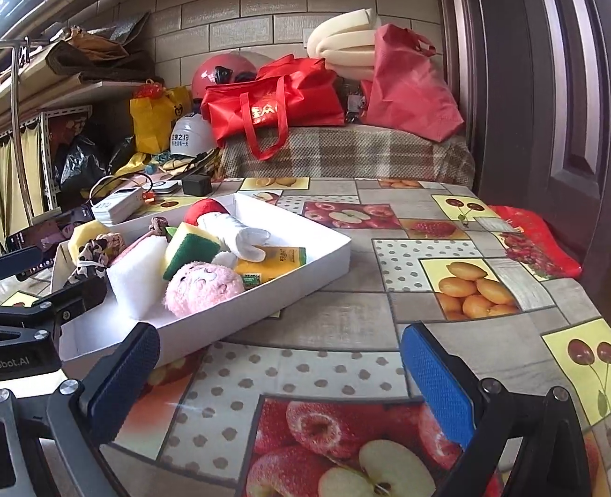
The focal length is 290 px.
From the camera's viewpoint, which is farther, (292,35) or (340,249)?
(292,35)

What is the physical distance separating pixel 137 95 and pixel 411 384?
1.069 m

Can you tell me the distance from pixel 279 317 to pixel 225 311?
0.061 meters

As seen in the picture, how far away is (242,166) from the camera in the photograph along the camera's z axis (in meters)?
0.816

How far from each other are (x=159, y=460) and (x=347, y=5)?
1.290m

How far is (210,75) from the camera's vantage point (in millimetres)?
792

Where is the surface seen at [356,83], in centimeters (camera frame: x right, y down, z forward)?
(17.6, -53.3, 82.2)

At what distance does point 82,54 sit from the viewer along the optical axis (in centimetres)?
55.6

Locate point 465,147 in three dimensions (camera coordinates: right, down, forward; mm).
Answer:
(438, -265, 662)

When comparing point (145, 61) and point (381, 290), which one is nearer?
point (381, 290)

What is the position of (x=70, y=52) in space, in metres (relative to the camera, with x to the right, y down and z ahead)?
(-0.708, -0.606, 0.505)

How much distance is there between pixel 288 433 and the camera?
155mm

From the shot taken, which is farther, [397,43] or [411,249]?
[397,43]

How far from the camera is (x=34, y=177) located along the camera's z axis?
73.8 centimetres

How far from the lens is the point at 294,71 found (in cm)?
70.3

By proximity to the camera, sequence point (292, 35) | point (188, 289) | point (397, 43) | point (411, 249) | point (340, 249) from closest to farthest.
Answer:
1. point (188, 289)
2. point (340, 249)
3. point (411, 249)
4. point (397, 43)
5. point (292, 35)

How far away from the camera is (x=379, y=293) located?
0.292 metres

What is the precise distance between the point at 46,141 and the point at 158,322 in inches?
42.70

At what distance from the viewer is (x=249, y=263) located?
0.927 ft

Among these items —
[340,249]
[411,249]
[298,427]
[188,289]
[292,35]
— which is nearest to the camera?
[298,427]

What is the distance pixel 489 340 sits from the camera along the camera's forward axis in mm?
218

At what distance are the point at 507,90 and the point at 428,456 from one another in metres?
0.874

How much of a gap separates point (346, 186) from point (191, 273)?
459mm
